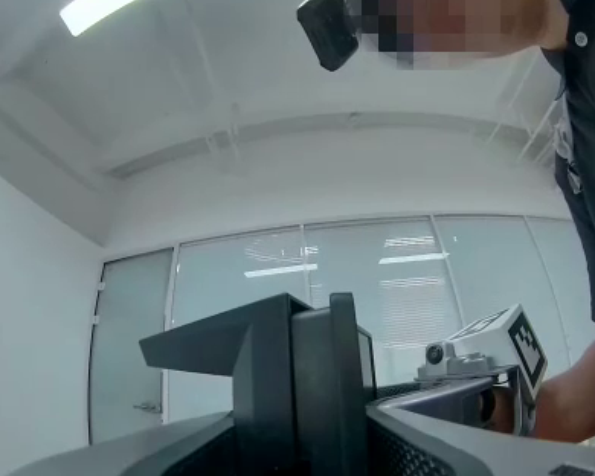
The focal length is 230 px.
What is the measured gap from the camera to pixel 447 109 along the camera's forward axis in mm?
2073

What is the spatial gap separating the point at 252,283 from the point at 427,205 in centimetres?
158.6

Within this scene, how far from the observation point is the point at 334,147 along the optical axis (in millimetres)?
2308

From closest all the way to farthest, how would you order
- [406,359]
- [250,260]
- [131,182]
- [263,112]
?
[406,359], [250,260], [263,112], [131,182]

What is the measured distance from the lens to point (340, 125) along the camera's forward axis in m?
2.396

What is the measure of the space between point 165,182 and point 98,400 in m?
2.265

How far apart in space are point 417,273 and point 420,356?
0.596 m

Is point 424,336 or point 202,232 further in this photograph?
point 202,232

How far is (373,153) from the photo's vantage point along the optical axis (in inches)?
87.46

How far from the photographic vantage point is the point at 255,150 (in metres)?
2.415

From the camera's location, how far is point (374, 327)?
140.2 cm

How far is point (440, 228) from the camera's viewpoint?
1.738m

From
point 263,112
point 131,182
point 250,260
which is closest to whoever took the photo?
point 250,260

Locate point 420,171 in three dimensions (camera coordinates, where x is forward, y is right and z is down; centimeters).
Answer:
(205.7, 113.1, -66.4)

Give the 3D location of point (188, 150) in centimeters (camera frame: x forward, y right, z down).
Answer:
(248.3, -119.3, -101.5)

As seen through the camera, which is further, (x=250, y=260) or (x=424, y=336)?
(x=250, y=260)

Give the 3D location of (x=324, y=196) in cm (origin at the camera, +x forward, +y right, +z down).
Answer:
(200.1, 22.5, -36.1)

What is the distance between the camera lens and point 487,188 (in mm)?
1904

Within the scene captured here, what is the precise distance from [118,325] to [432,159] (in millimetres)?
3316

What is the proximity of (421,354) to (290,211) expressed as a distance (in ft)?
4.852

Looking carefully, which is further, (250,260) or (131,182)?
(131,182)

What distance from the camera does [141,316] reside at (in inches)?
64.86

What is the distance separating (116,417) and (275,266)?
1.853 meters
